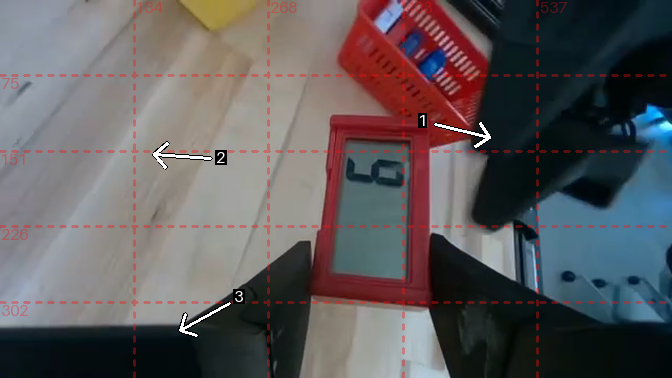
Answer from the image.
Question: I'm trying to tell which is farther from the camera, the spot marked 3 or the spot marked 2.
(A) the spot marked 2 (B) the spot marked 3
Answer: (A) the spot marked 2

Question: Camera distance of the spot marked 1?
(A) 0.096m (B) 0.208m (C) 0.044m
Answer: (A) 0.096m

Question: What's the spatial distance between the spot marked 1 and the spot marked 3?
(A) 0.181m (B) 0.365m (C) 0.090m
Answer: (C) 0.090m

